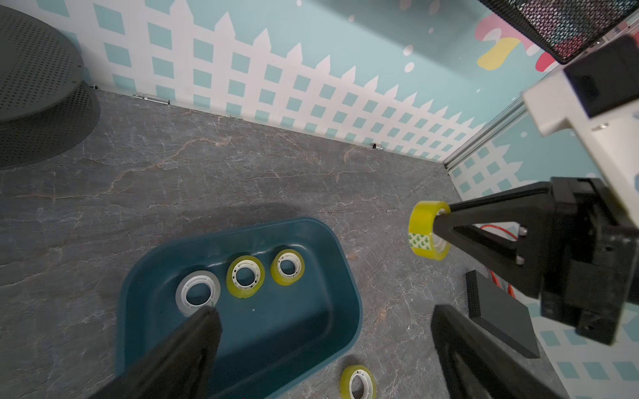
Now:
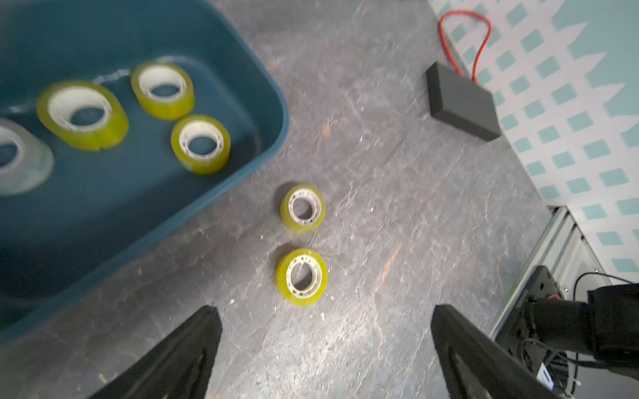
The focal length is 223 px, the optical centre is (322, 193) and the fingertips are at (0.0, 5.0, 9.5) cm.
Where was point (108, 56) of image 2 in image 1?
[268, 242]
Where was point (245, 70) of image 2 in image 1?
[344, 273]
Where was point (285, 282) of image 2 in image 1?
out of view
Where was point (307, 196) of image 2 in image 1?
[362, 376]
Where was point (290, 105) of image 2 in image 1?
[361, 288]
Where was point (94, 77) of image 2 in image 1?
[256, 252]
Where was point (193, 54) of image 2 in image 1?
[309, 246]
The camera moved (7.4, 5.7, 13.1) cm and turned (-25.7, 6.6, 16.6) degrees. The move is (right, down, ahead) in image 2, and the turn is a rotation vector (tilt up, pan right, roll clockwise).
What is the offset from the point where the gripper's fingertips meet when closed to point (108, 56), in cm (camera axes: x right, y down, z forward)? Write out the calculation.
Match in image 1: (268, 242)
Lens distortion: small
Corrected for the turn = (268, 242) rotated by (25.7, -6.6, -16.6) degrees = (243, 159)
Disparity in x = 243 - 108 = 135 px
Pixels from centre = 243 - 322 = -79 px
Depth = (focal length * move right - pixels from centre * move ahead) / disparity = (223 * 7.4 - (-79) * 13.1) / 135 = (1650.2 - (-1034.9)) / 135 = 2685.1 / 135 = 19.9 cm
Right of the camera ≈ -19.2 cm
Down from the camera ≈ -11.5 cm
From the fingertips = (right, down, depth) - fingertips = (-19.2, -11.5, 19.9) - (0.0, 5.0, 9.5) = (-19.2, -16.5, 10.4) cm
Would the fingertips close on that exact spot? no
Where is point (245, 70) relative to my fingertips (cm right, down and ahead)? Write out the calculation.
Match in image 1: (344, 273)
Lens distortion: small, but non-square pixels can throw off triangulation
Estimated depth ≈ 20.7 cm
Right of the camera ≈ -7.1 cm
Down from the camera ≈ -10.7 cm
From the fingertips = (right, down, depth) - fingertips = (-7.1, -10.7, 20.7) - (0.0, 5.0, 9.5) = (-7.1, -15.7, 11.2) cm
Would the fingertips close on that exact spot? no
